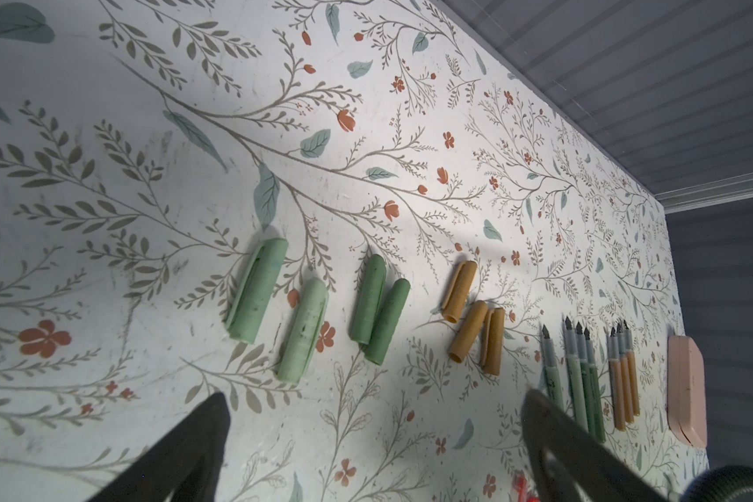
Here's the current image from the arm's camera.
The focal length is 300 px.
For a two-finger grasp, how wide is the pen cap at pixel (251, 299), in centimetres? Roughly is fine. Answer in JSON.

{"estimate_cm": 2}

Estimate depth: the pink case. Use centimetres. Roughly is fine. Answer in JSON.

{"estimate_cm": 50}

